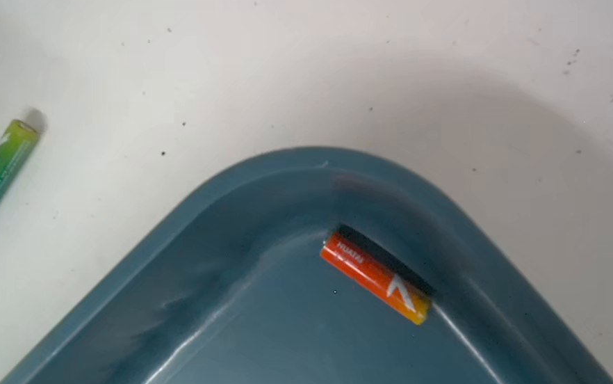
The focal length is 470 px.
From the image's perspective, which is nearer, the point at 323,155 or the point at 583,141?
the point at 323,155

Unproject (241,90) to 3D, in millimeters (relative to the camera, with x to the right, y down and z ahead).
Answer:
(-24, -34, 183)

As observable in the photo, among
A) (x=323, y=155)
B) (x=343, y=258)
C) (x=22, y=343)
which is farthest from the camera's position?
(x=22, y=343)

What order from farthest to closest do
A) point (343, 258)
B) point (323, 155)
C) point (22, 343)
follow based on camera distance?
point (22, 343) > point (343, 258) > point (323, 155)

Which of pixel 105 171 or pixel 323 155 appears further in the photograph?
pixel 105 171

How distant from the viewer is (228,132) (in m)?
0.182

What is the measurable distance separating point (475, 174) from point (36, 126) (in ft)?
0.560

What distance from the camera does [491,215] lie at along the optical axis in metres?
0.170

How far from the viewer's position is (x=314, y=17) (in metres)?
0.183

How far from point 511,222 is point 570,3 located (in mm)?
75

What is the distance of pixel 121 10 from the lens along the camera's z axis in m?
0.191

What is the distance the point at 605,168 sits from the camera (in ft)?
0.551

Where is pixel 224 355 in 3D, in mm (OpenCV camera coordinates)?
(-31, 59, 173)

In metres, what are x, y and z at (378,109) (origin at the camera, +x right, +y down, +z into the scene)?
(0.027, -0.027, 0.178)

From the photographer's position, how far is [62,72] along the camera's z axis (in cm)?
19.1

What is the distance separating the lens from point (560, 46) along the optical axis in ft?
0.569

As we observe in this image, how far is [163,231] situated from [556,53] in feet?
0.485

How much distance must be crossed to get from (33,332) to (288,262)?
0.351 feet

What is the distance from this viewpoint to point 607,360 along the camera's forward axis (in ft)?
0.528

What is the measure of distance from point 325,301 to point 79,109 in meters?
0.119

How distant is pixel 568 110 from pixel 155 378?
0.179 meters

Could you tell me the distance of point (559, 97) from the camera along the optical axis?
0.172 metres
